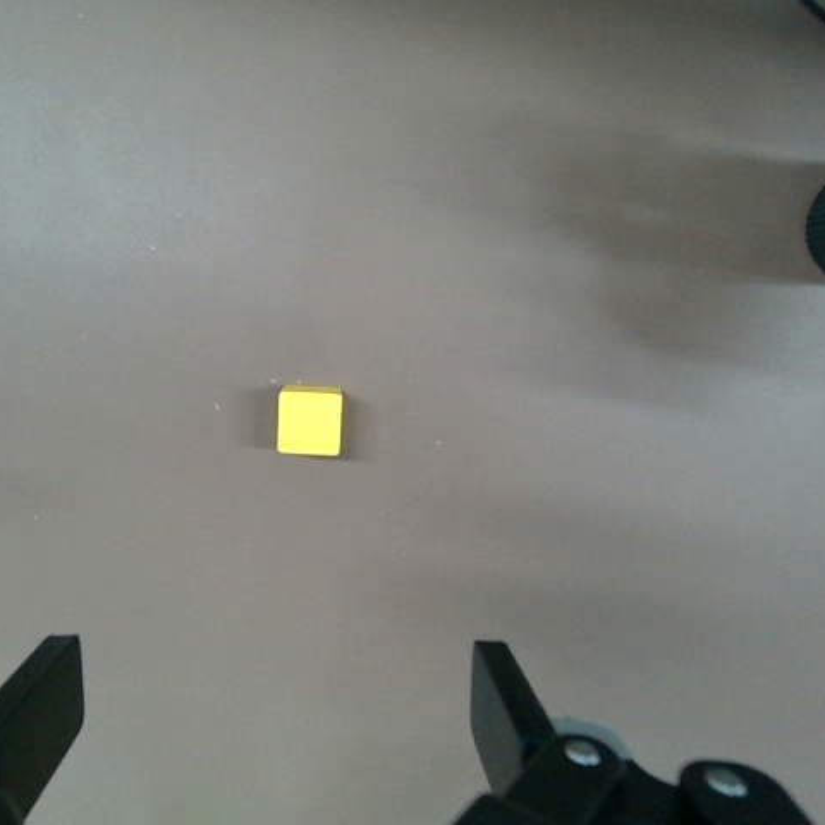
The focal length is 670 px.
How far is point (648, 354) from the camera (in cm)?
56.2
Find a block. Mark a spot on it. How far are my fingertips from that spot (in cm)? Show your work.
Where the fingertips would meet: at (283, 657), depth ≈ 16.4 cm
Block: at (310, 411), depth ≈ 52.7 cm
Ahead = object depth - fingertip depth = 52.7 - 16.4 = 36.3 cm
Right of the fingertips ≈ -0.3 cm
Down from the fingertips ≈ -6.3 cm
Distance = √(ahead² + right² + down²) = √(36.3² + (-0.3)² + (-6.3)²) = 36.8 cm
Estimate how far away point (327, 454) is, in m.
0.532
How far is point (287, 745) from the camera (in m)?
0.621
